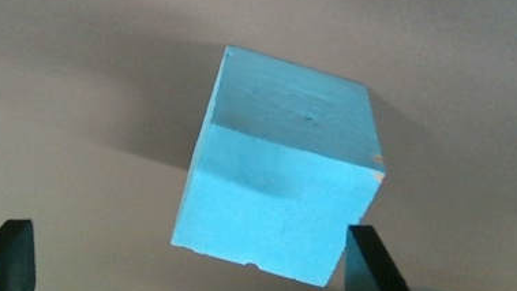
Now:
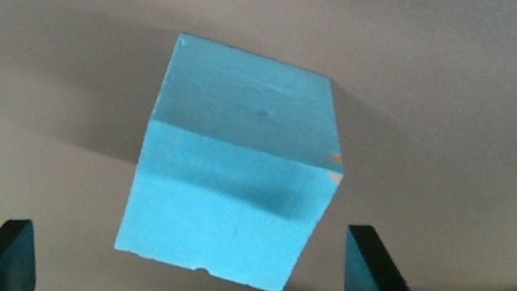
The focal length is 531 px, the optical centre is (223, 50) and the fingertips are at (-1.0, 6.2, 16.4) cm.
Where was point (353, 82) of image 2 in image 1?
[389, 90]
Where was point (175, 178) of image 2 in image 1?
[229, 177]
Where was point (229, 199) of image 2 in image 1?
[279, 197]
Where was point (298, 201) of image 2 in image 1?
[343, 199]
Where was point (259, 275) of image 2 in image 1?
[306, 269]
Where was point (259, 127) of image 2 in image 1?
[306, 131]
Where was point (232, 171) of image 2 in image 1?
[283, 171]
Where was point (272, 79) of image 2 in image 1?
[314, 87]
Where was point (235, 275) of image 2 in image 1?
[283, 269]
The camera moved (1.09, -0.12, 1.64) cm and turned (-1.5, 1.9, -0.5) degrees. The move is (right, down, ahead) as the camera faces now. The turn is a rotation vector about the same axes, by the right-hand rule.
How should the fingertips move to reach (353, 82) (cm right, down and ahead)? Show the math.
In image 1: (389, 90)
Lens distortion: small
Corrected for the turn = (389, 90) rotated by (1.5, -1.9, 0.5) degrees = (369, 77)
Shift in x = 369 - 353 = 16 px
Pixels from centre = 369 - 223 = 146 px
Depth = (focal length * move right - pixels from centre * move ahead) / shift = (531 * 1.09 - 146 * 1.64) / 16 = (578.79 - 239.44) / 16 = 339.35 / 16 = 21.2 cm
Right of the camera = (x - centre x) * depth / focal length = (353 - 223) * 21.2 / 531 = 5.2 cm
Down from the camera = (y - centre y) * depth / focal length = (82 - 50) * 21.2 / 531 = 1.3 cm
From the fingertips = (right, down, depth) - fingertips = (5.2, 1.3, 21.2) - (-1.0, 6.2, 16.4) = (6.2, -4.9, 4.8) cm
Is that point where the fingertips would close? no
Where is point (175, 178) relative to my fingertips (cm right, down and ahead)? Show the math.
In image 1: (229, 177)
Lens distortion: small
Corrected for the turn = (229, 177) rotated by (1.5, -1.9, 0.5) degrees = (210, 162)
Shift in x = 210 - 175 = 35 px
Pixels from centre = 210 - 223 = -13 px
Depth = (focal length * move right - pixels from centre * move ahead) / shift = (531 * 1.09 - (-13) * 1.64) / 35 = (578.79 - (-21.32)) / 35 = 600.11 / 35 = 17.1 cm
Right of the camera = (x - centre x) * depth / focal length = (175 - 223) * 17.1 / 531 = -1.5 cm
Down from the camera = (y - centre y) * depth / focal length = (178 - 50) * 17.1 / 531 = 4.1 cm
From the fingertips = (right, down, depth) - fingertips = (-1.5, 4.1, 17.1) - (-1.0, 6.2, 16.4) = (-0.5, -2.1, 0.7) cm
Is that point where the fingertips would close? no
